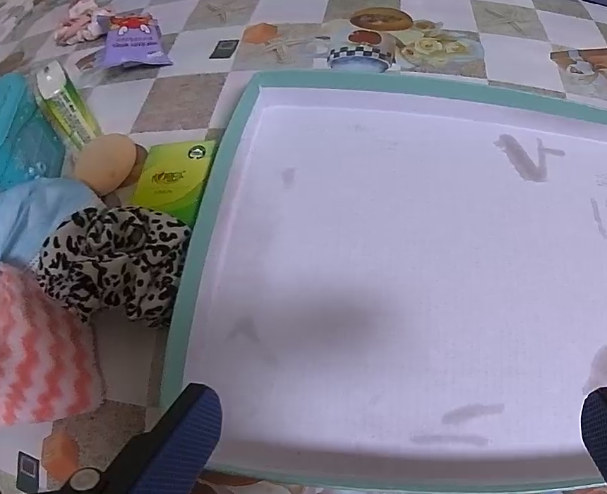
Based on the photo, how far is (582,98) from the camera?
0.903 feet

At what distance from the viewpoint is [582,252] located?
0.707ft

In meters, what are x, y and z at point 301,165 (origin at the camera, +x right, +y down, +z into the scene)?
(-0.002, -0.050, 0.264)

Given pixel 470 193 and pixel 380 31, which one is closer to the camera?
pixel 470 193

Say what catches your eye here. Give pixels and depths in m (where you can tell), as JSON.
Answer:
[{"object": "leopard scrunchie", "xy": [115, 257], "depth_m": 0.202}, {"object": "pink cloth", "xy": [9, 335]}, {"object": "empty teal-edged tray", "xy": [440, 476], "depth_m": 0.175}]

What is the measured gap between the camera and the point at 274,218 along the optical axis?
249mm

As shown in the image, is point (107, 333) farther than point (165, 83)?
No

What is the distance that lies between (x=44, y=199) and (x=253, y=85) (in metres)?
0.150

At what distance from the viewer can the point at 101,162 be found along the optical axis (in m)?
0.277

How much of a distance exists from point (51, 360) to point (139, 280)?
0.062 meters

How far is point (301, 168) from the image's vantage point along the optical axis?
26.3cm

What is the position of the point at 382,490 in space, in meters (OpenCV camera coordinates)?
(0.030, 0.106, 0.166)

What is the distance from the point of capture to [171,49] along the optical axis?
34.6 centimetres

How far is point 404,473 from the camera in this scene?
179mm

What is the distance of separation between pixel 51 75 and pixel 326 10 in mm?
237

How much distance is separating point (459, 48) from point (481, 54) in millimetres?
18

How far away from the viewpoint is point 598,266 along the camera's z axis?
0.690 ft

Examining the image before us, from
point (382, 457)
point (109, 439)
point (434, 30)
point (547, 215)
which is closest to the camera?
point (382, 457)
